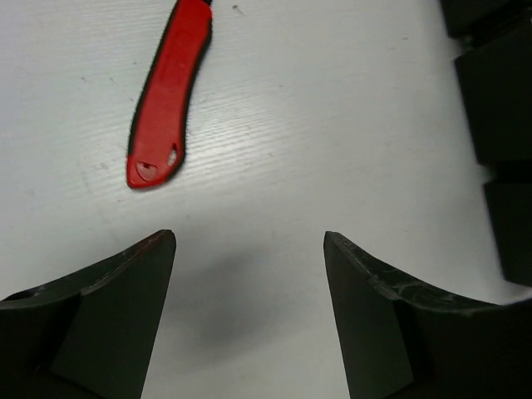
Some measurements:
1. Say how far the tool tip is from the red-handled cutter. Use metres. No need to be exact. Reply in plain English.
It measures 0.11 metres.
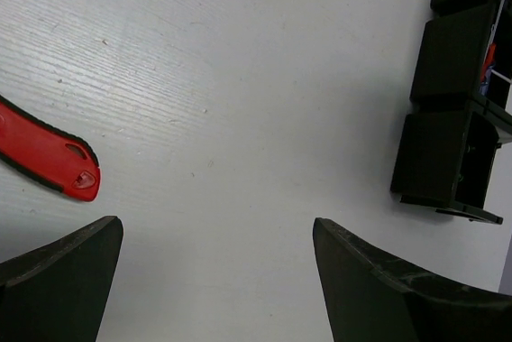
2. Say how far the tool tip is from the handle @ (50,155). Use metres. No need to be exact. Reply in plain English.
It measures 0.14 metres.
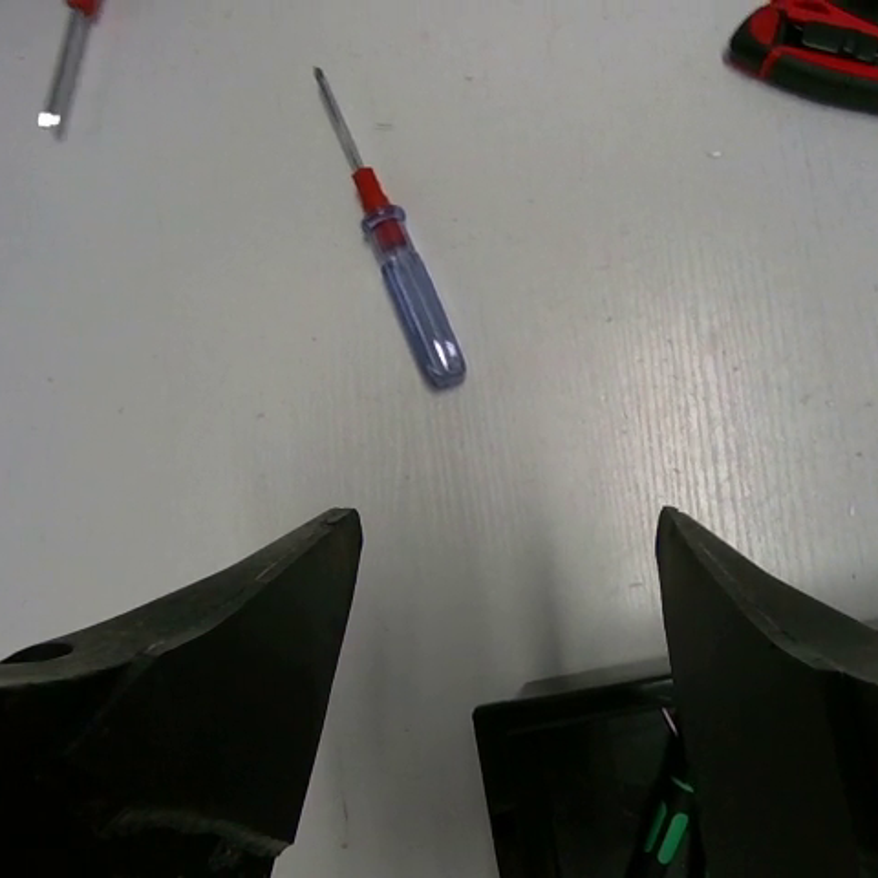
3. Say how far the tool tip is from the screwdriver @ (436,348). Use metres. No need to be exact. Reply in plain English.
It measures 0.17 metres.
